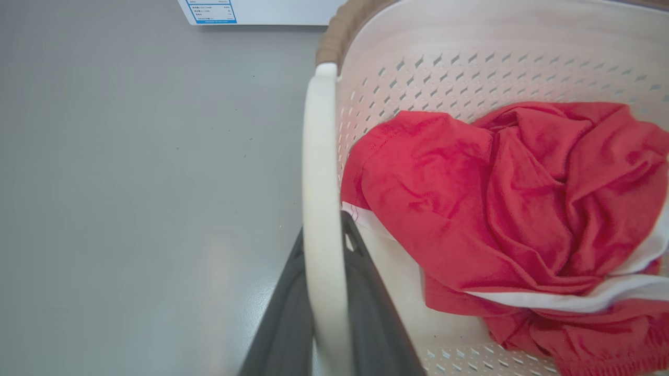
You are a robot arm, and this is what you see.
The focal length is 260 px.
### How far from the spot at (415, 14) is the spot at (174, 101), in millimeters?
243

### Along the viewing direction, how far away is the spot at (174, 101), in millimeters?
256

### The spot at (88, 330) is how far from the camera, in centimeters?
20.8

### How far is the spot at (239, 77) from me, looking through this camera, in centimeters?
26.3

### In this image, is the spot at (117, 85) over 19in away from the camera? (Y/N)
N

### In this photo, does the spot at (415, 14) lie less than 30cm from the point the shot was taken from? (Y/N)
Y

